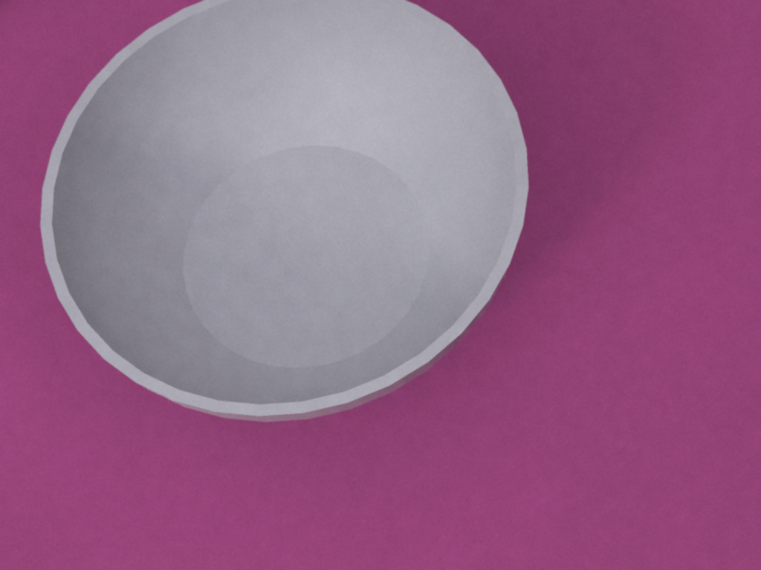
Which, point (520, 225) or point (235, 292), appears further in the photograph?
point (235, 292)

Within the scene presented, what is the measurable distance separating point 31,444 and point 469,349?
11.7 centimetres

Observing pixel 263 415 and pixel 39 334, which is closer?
pixel 263 415

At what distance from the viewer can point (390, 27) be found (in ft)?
1.89

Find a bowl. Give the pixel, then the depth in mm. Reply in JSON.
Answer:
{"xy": [285, 203], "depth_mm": 590}

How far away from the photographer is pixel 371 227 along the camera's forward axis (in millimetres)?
584

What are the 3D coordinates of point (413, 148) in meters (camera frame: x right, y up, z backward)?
(0.009, 0.036, -0.586)

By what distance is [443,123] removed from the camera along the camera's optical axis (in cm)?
57.9

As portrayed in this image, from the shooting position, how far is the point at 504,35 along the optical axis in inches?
23.99

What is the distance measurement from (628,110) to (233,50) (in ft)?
0.35

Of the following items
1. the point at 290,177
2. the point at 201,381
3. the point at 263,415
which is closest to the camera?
the point at 263,415

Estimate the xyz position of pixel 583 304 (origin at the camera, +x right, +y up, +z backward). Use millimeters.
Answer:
(53, -5, -570)

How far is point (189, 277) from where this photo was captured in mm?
584

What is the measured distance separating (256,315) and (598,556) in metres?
0.11

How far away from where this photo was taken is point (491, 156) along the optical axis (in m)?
0.56

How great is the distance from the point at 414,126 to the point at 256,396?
0.287 feet

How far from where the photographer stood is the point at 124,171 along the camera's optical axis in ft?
1.91

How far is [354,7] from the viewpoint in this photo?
1.887 ft
